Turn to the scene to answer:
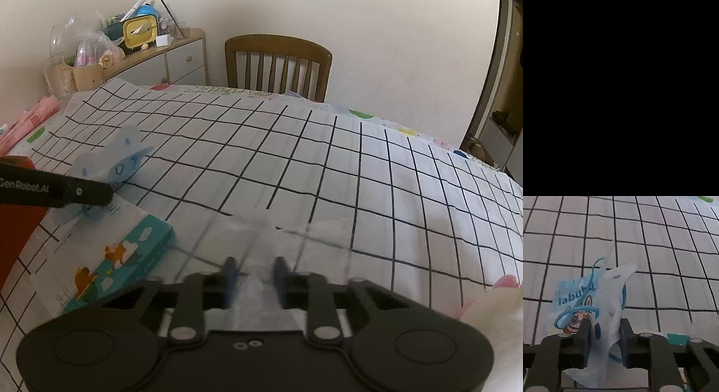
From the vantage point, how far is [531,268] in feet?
0.74

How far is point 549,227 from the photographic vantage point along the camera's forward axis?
0.869 ft

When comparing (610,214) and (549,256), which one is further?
(610,214)

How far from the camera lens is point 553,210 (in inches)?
11.23

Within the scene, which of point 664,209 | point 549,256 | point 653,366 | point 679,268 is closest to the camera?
point 653,366

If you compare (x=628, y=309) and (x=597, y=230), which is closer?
(x=628, y=309)

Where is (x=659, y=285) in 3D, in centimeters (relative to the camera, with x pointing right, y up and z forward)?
(4.2, 0.9, 24.9)

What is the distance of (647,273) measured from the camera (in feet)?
0.84

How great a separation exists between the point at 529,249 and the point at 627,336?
0.18 m

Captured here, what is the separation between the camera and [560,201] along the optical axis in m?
0.30

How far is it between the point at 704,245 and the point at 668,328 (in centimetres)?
15.5

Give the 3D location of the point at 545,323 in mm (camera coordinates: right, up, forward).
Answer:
(-66, -27, 195)

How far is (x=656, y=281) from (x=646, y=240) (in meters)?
0.07

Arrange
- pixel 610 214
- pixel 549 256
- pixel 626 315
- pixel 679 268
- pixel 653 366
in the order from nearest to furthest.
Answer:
pixel 653 366, pixel 626 315, pixel 549 256, pixel 679 268, pixel 610 214

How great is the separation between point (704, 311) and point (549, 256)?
18.0 cm

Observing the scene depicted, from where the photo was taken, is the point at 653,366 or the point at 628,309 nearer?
the point at 653,366

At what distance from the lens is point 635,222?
0.30m

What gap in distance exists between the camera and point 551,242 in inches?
9.94

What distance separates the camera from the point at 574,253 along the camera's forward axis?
24.9cm

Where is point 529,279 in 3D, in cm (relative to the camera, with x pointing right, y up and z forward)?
(-9.2, 1.3, 21.6)

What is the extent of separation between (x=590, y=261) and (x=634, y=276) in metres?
0.05

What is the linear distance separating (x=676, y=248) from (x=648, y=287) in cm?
8.4

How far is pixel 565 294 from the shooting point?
20.8 cm
